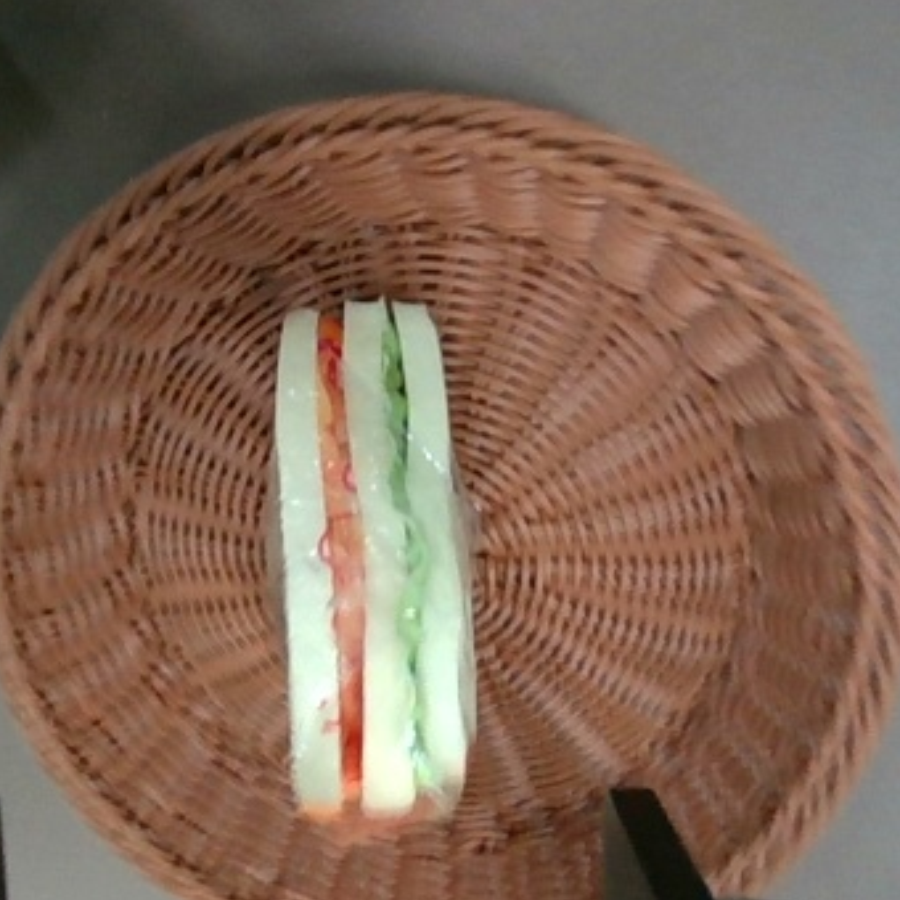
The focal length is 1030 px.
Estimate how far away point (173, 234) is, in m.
0.312
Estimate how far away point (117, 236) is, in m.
0.305
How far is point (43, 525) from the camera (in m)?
0.345
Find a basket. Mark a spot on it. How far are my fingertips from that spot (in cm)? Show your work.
Where the fingertips would meet: at (367, 792), depth ≈ 16.3 cm
Basket: at (702, 348), depth ≈ 32.5 cm
Forward = object depth - fingertip depth = 32.5 - 16.3 = 16.2 cm
Right of the fingertips ≈ 9.4 cm
Down from the fingertips ≈ -8.9 cm
Total distance = √(forward² + right² + down²) = √(16.2² + 9.4² + (-8.9)²) = 20.7 cm
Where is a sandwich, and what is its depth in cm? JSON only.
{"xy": [366, 596], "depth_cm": 27.5}
